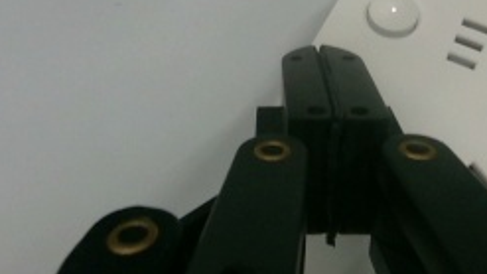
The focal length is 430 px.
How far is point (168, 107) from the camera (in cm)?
14.9
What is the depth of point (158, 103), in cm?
15.0
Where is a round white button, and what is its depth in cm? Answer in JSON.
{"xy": [393, 12], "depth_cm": 12.3}
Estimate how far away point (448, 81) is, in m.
0.115
